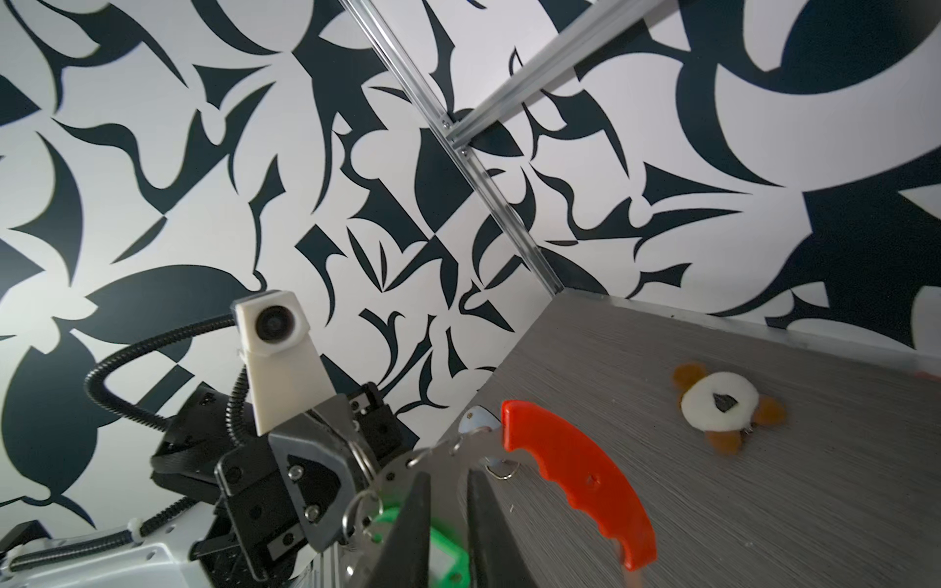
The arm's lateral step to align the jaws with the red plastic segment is 6 cm to the right.
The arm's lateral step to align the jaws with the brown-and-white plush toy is 31 cm to the right.
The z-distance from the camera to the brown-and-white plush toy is 36 cm.
